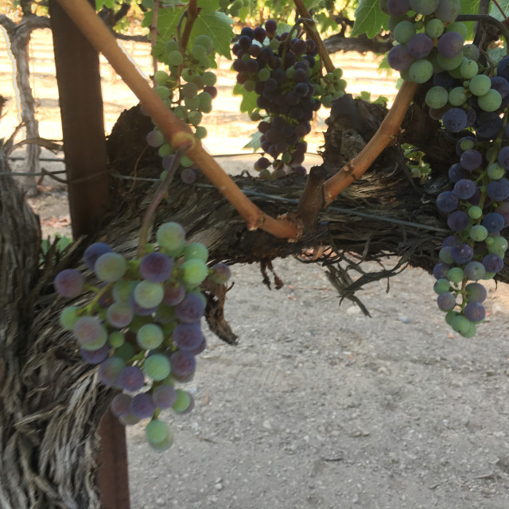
1. What's the depth to the green grape located at <171, 238>?
359 mm
2. Who's farther from the camera here, the brown branch located at <371, 145> or the grape cluster located at <143, 324>?
The brown branch
3. Is the purple grape located at <182, 364> in excess of 800 mm from the lens? Return a boolean.
False
